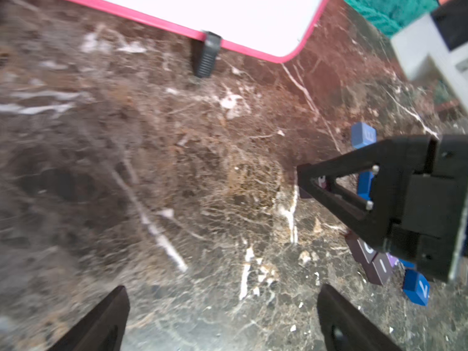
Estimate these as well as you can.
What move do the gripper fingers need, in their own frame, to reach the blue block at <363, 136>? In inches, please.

right 7.2, up 0.4 and forward 7.9

